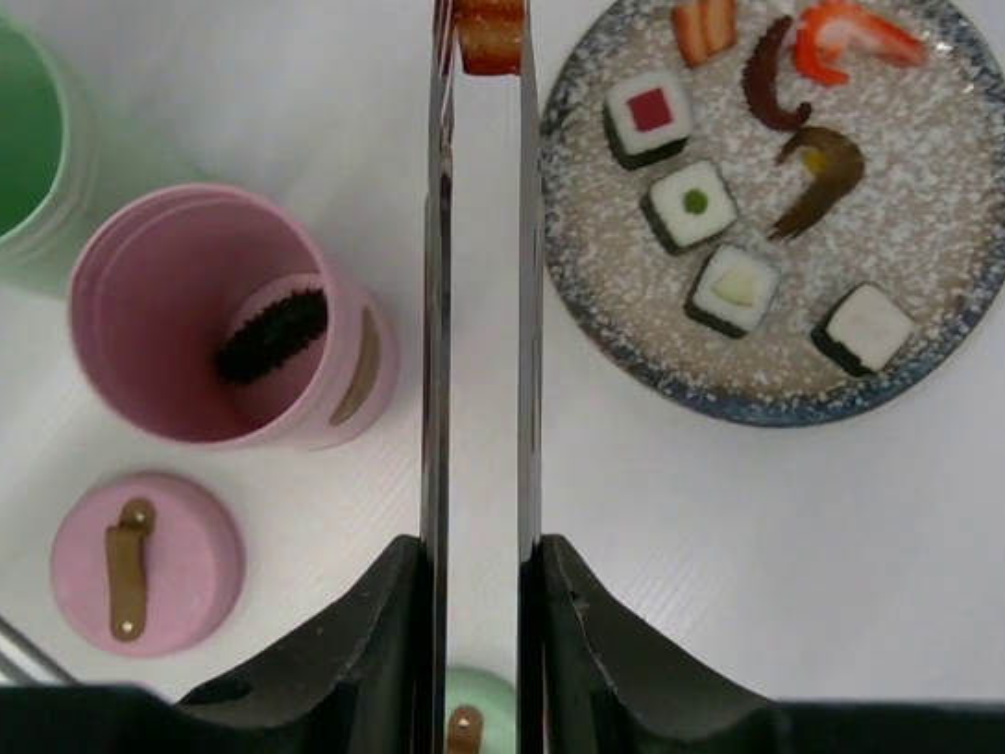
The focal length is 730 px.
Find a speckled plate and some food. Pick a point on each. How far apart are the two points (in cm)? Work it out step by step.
Speckled plate: pixel (930, 230), depth ≈ 41.4 cm
Food: pixel (688, 207), depth ≈ 39.6 cm
Difference across the image ≈ 14.6 cm
Depth difference = 41.4 - 39.6 = 1.8 cm
Straight-line distance = sqrt(difference across the image^2 + depth difference^2) = sqrt(14.6^2 + 1.8^2) = 14.7 cm
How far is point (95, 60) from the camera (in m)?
0.431
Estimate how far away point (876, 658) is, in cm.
42.3
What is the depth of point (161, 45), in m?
0.430
